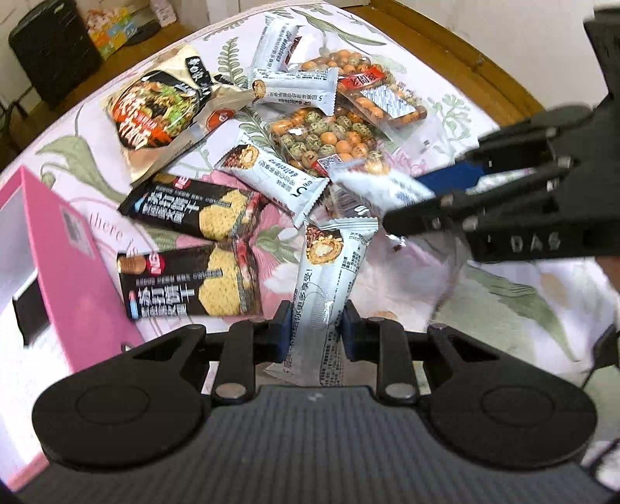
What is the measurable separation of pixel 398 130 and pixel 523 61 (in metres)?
1.30

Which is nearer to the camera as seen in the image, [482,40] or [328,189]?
[328,189]

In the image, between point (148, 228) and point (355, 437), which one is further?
point (148, 228)

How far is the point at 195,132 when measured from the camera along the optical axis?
0.845 feet

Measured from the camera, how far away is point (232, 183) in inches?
10.19

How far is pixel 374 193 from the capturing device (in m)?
0.17

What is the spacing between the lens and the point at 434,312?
0.22 m

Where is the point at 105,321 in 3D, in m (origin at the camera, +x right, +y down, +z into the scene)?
(-0.145, 0.057, 0.158)

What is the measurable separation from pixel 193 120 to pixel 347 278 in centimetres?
21.6

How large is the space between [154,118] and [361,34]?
33.0 cm

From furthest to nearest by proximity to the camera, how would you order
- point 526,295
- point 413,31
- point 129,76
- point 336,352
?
1. point 413,31
2. point 129,76
3. point 526,295
4. point 336,352

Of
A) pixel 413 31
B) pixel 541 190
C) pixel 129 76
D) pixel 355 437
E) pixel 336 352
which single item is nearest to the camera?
pixel 355 437

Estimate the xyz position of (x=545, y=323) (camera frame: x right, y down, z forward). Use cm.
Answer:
(24.8, 8.9, 22.4)

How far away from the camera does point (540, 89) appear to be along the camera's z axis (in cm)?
89.6

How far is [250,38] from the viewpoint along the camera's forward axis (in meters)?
0.34

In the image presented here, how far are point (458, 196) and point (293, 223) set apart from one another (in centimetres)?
15.2

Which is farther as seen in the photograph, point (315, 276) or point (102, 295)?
point (102, 295)

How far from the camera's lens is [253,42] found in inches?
13.40

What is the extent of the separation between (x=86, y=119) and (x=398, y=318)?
462mm

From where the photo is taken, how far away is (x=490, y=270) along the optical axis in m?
0.24

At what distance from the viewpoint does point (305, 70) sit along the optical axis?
0.915 feet

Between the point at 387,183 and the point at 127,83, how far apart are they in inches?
13.10

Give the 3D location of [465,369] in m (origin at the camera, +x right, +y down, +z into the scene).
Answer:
(0.041, 0.035, 0.065)
